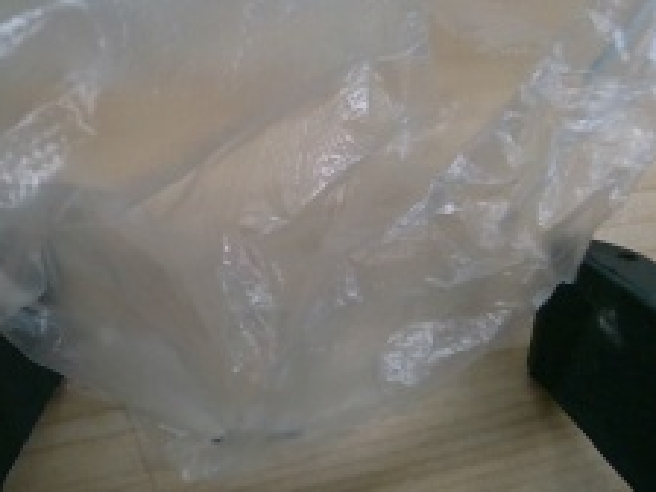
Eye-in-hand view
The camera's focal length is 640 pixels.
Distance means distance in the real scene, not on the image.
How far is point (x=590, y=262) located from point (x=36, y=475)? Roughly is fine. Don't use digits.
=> three inches
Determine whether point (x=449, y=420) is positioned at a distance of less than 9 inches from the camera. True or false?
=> true
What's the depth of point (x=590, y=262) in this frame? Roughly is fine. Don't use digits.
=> three inches
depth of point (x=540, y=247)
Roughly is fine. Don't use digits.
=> three inches
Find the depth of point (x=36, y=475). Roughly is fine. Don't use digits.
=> four inches
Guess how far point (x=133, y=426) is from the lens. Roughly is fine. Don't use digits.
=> three inches
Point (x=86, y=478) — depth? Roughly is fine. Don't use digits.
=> four inches
